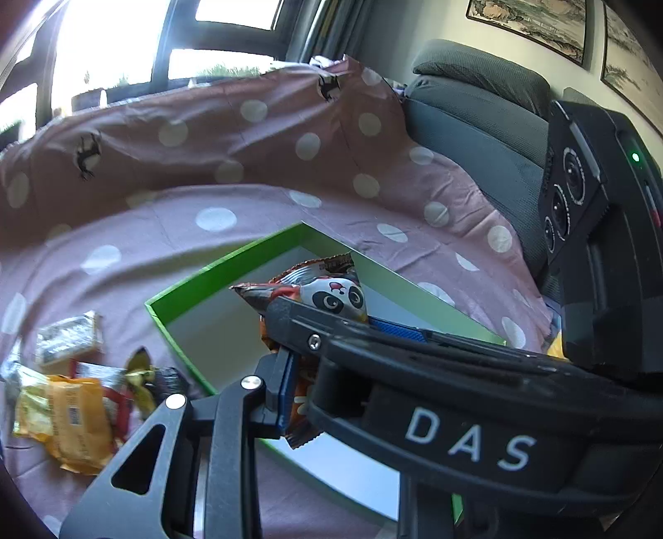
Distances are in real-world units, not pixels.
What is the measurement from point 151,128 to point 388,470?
671 millimetres

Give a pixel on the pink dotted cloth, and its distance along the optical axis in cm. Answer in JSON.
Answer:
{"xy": [249, 158], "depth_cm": 49.5}

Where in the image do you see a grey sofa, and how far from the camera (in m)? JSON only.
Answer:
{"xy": [477, 112], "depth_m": 0.624}

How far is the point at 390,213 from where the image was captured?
602 millimetres

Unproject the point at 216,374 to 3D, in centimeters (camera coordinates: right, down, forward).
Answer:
(-9.6, 8.5, 18.4)

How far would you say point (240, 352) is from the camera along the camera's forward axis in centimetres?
20.5

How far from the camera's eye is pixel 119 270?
246 mm

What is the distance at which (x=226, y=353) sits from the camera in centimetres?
20.0

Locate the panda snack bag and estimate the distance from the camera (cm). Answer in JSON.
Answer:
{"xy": [327, 290], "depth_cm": 12.1}

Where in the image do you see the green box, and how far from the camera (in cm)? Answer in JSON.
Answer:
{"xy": [215, 277], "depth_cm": 22.2}

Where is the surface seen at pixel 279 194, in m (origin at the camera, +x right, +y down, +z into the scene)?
(-0.106, -0.155, 0.490)

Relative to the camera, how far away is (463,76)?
630 mm

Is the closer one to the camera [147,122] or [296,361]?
[296,361]

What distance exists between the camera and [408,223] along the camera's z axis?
1.925ft

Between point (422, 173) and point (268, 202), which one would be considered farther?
point (422, 173)

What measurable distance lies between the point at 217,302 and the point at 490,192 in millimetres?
670

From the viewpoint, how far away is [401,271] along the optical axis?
0.410m

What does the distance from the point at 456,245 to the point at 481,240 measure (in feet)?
0.304

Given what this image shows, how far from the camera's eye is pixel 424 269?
43.5cm

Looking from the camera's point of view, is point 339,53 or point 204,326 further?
point 339,53

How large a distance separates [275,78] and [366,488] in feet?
2.568
